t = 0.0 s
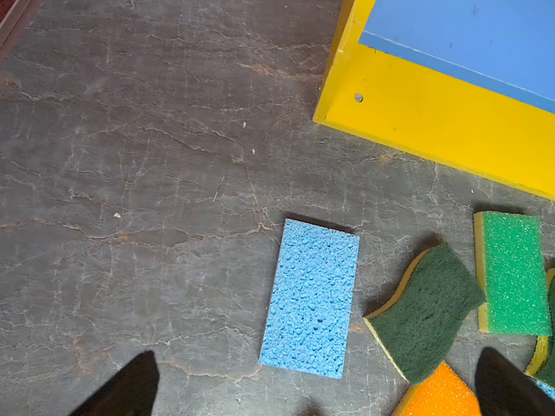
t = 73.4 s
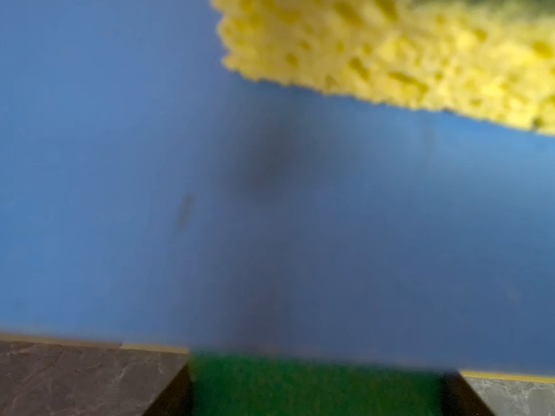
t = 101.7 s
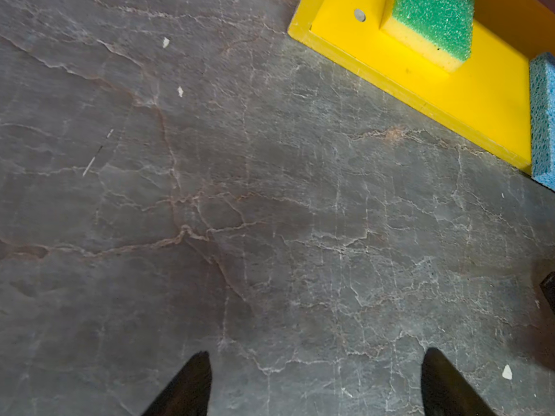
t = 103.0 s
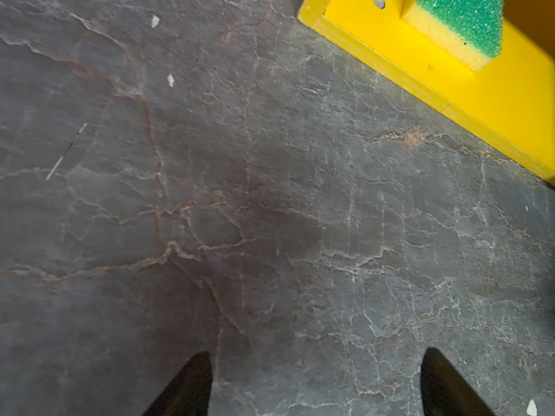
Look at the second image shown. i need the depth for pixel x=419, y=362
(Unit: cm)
13.7 centimetres
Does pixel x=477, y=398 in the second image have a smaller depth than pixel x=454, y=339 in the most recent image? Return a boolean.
True
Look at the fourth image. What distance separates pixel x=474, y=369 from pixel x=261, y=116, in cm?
17.7 centimetres
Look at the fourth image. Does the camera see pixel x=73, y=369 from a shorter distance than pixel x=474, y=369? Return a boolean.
True
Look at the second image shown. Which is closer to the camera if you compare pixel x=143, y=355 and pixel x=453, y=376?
Pixel x=453, y=376
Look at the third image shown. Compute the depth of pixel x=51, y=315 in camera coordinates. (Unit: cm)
14.9 centimetres
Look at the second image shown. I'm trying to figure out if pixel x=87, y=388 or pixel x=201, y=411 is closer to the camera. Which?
Pixel x=201, y=411
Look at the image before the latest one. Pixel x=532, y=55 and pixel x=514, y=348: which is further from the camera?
Pixel x=532, y=55
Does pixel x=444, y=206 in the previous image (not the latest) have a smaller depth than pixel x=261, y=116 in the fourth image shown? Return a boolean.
False
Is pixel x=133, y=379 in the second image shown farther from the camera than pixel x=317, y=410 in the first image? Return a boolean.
False
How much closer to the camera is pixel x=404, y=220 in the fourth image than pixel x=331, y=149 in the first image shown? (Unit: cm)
16.1 centimetres
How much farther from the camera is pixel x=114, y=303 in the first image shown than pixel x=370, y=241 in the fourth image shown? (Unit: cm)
13.6 centimetres
